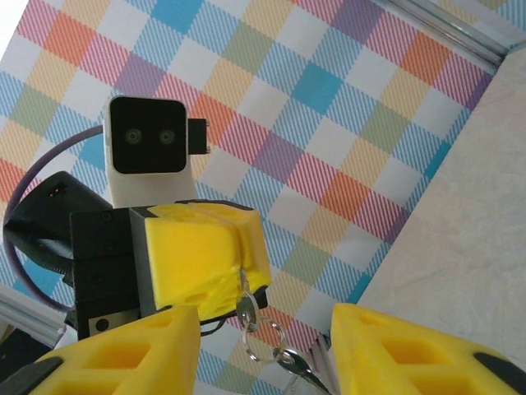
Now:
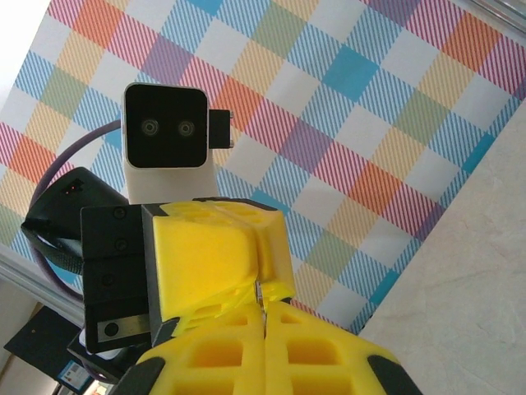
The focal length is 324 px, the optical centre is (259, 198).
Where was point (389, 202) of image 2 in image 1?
[359, 208]
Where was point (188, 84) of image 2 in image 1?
[164, 98]
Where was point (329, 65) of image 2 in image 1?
[297, 80]
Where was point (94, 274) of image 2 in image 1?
moved
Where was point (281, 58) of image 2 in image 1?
[251, 75]
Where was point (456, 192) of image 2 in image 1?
[420, 196]
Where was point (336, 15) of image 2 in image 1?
[301, 34]
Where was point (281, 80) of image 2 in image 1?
[252, 95]
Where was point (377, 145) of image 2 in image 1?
[345, 154]
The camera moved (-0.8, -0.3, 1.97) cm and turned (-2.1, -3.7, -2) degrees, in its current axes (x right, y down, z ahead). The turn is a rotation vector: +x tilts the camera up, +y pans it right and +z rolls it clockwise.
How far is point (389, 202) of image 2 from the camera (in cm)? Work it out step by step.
In image 1: (359, 208)
Lens distortion: small
With the camera's turn undone = (359, 208) rotated by (2.1, 3.7, 2) degrees = (382, 200)
Parallax in x = 382 - 389 = -7 px, too small to triangulate
Depth by eye ≈ 69.9 cm
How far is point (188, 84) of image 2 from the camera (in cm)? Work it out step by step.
In image 1: (164, 98)
Lens distortion: small
With the camera's turn undone = (164, 98) rotated by (2.1, 3.7, 2) degrees = (189, 84)
Parallax in x = 189 - 188 = 1 px, too small to triangulate
Depth by eye ≈ 69.3 cm
